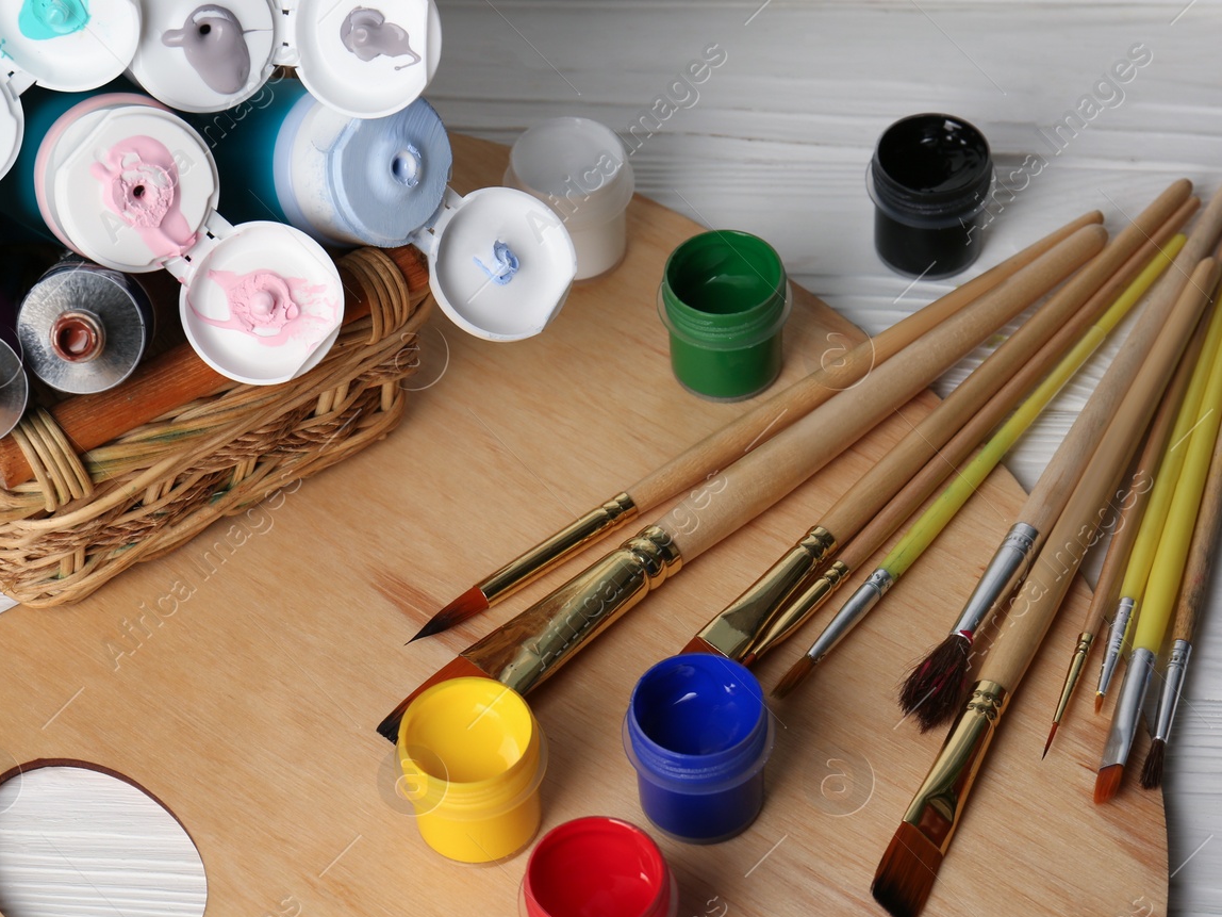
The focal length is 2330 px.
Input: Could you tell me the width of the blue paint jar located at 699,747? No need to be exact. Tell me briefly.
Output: Close to 3 centimetres.
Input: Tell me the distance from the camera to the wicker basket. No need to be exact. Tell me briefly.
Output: 50 centimetres from the camera.
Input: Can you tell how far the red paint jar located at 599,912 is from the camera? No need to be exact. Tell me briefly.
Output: Roughly 46 centimetres.
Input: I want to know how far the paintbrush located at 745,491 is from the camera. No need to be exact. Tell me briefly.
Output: About 52 centimetres.
